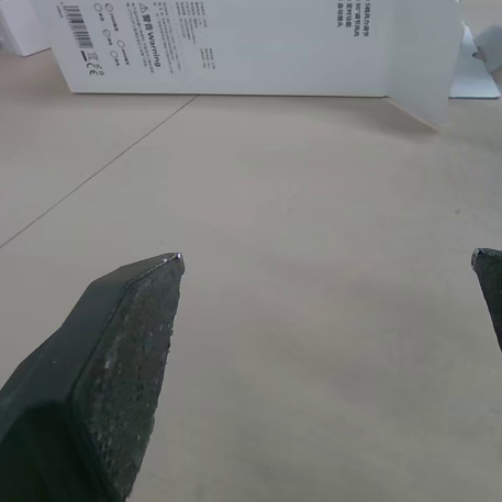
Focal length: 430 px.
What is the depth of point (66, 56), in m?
0.327
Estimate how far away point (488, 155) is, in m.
0.277
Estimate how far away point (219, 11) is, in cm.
29.8
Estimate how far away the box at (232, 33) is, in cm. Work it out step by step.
Actual size ≈ 29.1 cm
Opposite edges: (39, 16), (457, 53)
Size in pixels = √((457 - 39)² + (53 - 16)²) = 420 px
Distance from the camera = focal length × actual size / size in pixels = 430 × 29.1 / 420 = 29.8 cm
